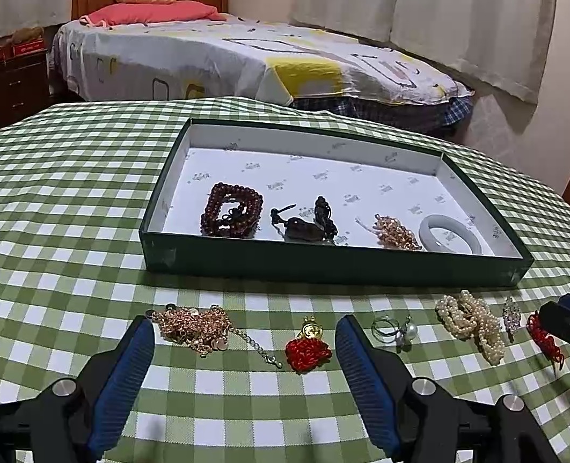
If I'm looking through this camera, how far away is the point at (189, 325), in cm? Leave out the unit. 17.5
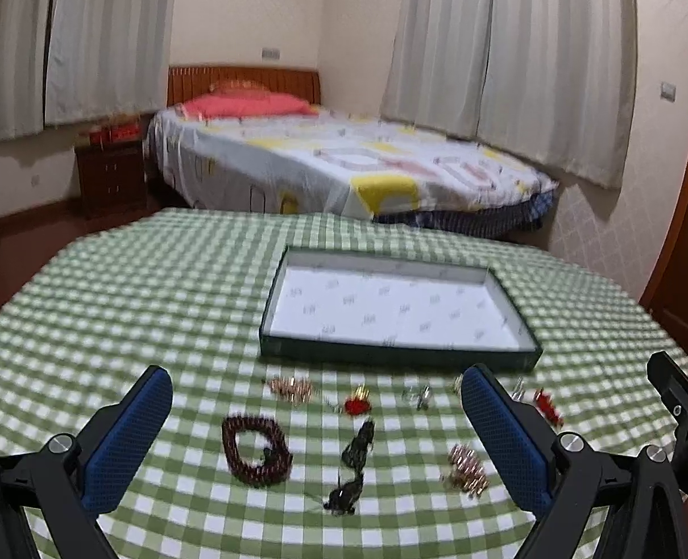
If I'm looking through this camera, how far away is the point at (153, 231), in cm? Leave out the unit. 58.8
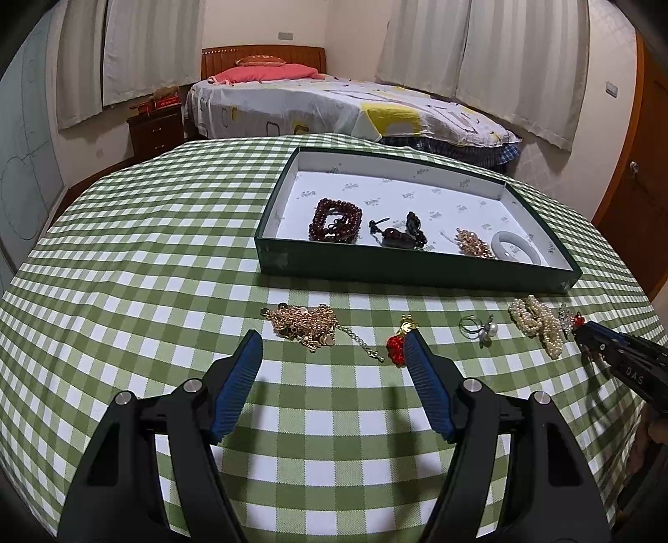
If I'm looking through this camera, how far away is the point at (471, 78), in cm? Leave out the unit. 118.8
